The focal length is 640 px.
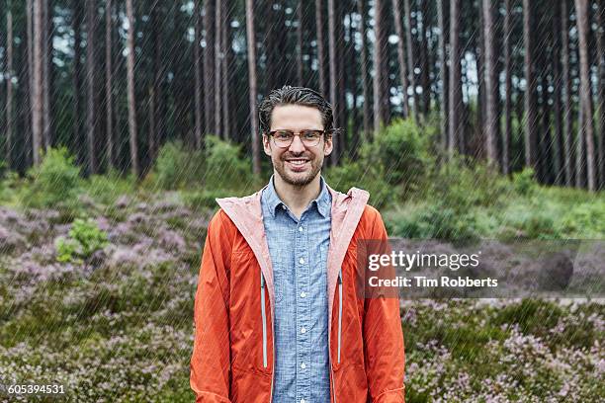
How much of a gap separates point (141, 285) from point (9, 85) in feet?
62.4

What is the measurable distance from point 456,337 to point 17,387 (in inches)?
198

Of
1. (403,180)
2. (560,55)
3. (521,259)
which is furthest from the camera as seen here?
(560,55)

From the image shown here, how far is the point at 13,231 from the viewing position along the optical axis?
12102mm

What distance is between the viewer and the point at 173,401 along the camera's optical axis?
258 inches

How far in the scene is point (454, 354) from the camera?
7.43m

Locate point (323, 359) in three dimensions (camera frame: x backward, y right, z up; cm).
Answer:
(-291, 10, -72)

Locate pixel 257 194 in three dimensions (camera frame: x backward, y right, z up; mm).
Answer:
(-3105, -220, 36)

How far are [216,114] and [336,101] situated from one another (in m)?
4.34

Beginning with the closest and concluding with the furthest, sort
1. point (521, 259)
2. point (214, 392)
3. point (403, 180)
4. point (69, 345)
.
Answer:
point (214, 392) < point (69, 345) < point (521, 259) < point (403, 180)

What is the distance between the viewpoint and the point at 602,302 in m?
8.48

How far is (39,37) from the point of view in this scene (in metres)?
19.5

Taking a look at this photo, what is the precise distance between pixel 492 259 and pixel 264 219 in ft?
26.6

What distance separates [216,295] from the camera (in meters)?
2.91

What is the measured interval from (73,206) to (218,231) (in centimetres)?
1155

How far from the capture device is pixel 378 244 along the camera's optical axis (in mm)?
3078

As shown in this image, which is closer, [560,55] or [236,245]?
[236,245]

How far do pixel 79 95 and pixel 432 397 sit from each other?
23.8m

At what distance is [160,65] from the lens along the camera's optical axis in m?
29.9

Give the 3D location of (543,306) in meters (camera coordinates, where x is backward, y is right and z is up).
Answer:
(-8.38, 3.17, -1.39)

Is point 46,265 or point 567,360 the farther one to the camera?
point 46,265

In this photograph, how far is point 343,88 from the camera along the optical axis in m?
22.8

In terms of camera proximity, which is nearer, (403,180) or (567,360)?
(567,360)
